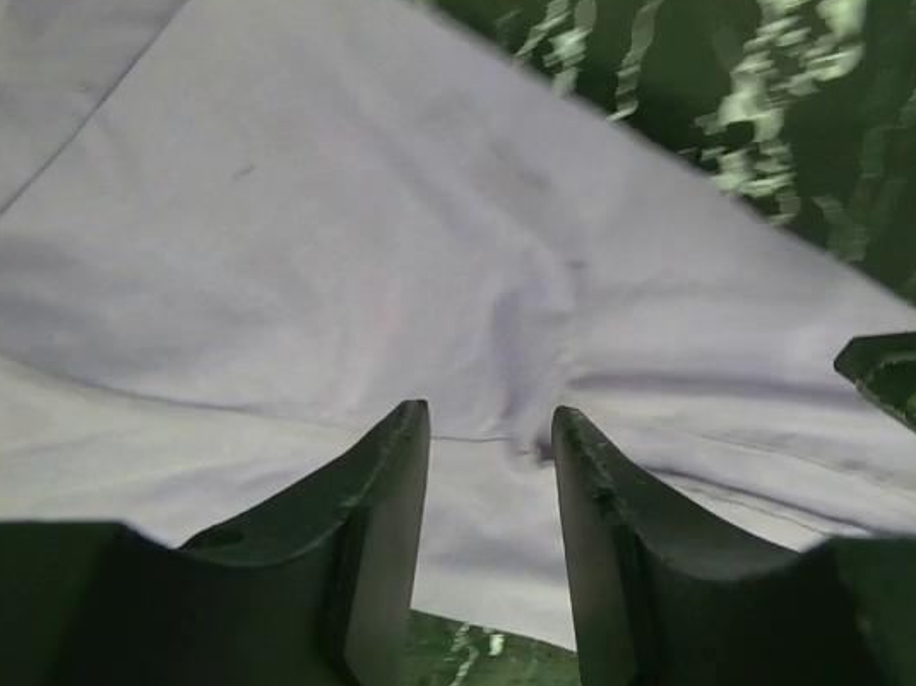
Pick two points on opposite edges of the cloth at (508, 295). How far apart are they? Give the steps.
Actual size ≈ 23.6 cm
Opposite edges: (441, 612), (551, 97)
Size in pixels = √((551 - 441)² + (612 - 97)²) = 527 px
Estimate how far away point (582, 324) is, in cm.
29.7
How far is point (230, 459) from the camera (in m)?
0.27
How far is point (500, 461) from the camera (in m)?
0.30
